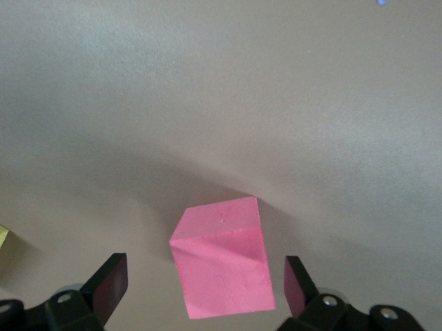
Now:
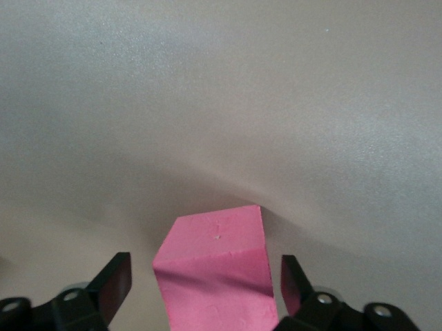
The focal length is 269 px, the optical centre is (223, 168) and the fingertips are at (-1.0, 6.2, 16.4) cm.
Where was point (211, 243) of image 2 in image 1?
[217, 225]
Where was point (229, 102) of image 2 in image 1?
[229, 110]
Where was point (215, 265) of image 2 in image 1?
[221, 242]
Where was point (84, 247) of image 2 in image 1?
[105, 235]
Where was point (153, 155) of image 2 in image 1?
[165, 155]
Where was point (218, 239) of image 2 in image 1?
[222, 222]
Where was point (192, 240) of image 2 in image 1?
[201, 224]
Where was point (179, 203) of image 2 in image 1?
[187, 196]
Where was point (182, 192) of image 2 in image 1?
[190, 186]
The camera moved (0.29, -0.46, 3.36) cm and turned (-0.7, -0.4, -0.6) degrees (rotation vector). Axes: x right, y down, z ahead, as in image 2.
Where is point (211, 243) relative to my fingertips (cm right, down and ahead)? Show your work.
Same point in image 1: (217, 225)
Lens distortion: small
Without the rotation = (217, 225) rotated by (0.7, 0.4, 0.6) degrees = (218, 222)
Parallax in y = 222 − 243 = -21 px
Pixels from centre = 222 − 168 = 54 px
Depth = (focal length × move down − pixels from centre × move ahead) / parallax = (269 × (-0.46) − 54 × 3.36) / (-21) = (-123.74 − 181.44) / (-21) = -305.18 / (-21) = 14.5 cm
Right of the camera = (x − centre x) × depth / focal length = (211 − 223) × 14.5 / 269 = -0.6 cm
Down from the camera = (y − centre y) × depth / focal length = (243 − 168) × 14.5 / 269 = 4.0 cm
Offset = (right, down, depth) − fingertips = (-0.6, 4.0, 14.5) − (-1.0, 6.2, 16.4) = (0.4, -2.2, -1.9) cm
Is that point where the fingertips would close? no
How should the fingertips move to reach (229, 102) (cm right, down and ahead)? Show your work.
Same point in image 1: (229, 110)
Lens distortion: small
Without the rotation = (229, 110) rotated by (0.7, 0.4, 0.6) degrees = (232, 107)
Parallax in y = 107 − 102 = 5 px, too small to triangulate
Estimated depth ≈ 17.2 cm
Right of the camera = (x − centre x) × depth / focal length = (229 − 223) × 17.2 / 269 = 0.4 cm
Down from the camera = (y − centre y) × depth / focal length = (102 − 168) × 17.2 / 269 = -4.2 cm
Offset = (right, down, depth) − fingertips = (0.4, -4.2, 17.2) − (-1.0, 6.2, 16.4) = (1.4, -10.4, 0.8) cm
Is that point where the fingertips would close? no
